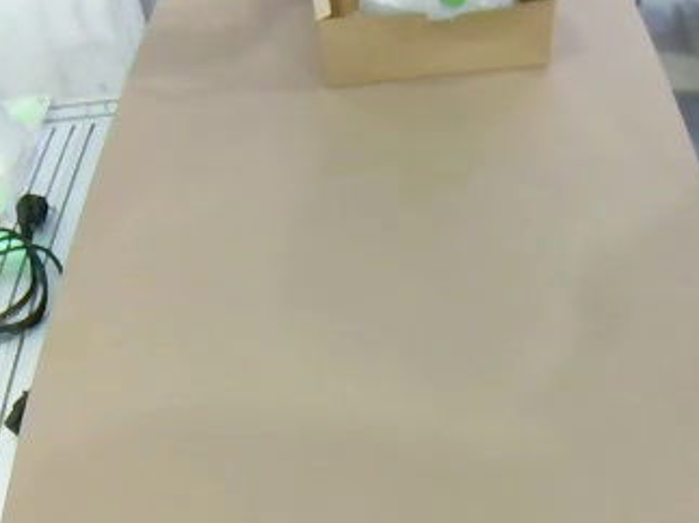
Operator: Is pixel (x=221, y=493) at less than 100cm from the camera?
(A) No
(B) Yes
Robot: (B) Yes
Operator: Which object, pixel (x=407, y=441) or pixel (x=16, y=225), has more distance to the camera?
(A) pixel (x=16, y=225)
(B) pixel (x=407, y=441)
Robot: (A) pixel (x=16, y=225)
Operator: Using depth, how far is pixel (x=613, y=411) from pixel (x=221, y=493)?
(A) 29.3cm
(B) 80.4cm
(C) 48.5cm
(D) 133.2cm
Robot: (A) 29.3cm
